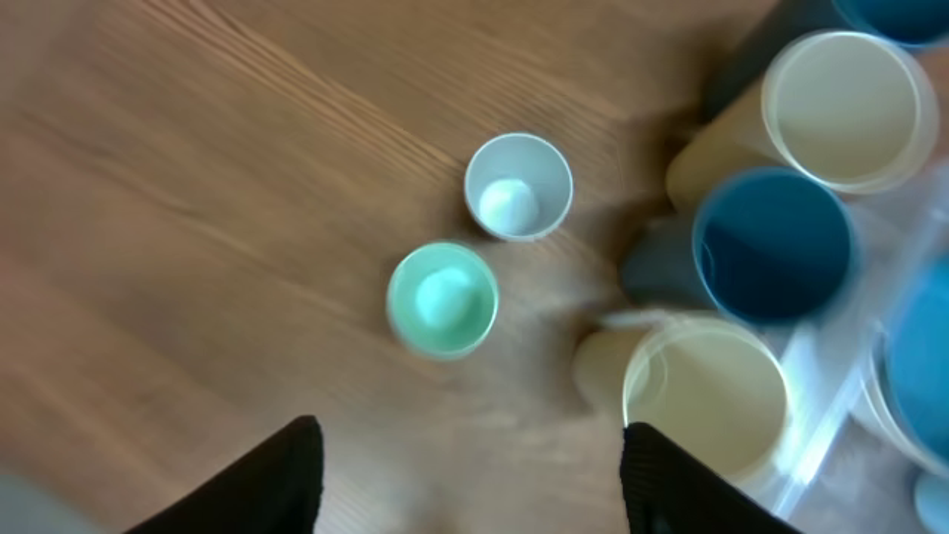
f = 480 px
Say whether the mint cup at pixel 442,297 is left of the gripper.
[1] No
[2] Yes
[2]
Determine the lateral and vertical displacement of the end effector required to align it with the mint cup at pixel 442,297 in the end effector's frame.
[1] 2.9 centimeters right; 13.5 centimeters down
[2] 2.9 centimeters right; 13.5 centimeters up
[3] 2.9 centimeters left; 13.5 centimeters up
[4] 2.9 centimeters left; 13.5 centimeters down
[4]
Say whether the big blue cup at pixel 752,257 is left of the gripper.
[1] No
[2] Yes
[1]
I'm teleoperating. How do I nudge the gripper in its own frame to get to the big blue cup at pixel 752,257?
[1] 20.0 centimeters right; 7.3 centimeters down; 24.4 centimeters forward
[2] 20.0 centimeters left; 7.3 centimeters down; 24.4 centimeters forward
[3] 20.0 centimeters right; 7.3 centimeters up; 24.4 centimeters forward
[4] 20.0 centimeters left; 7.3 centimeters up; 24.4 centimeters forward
[1]
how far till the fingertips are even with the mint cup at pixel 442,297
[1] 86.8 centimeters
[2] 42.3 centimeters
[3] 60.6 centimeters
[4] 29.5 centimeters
[4]
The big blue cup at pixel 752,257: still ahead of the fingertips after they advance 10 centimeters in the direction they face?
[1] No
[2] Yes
[2]
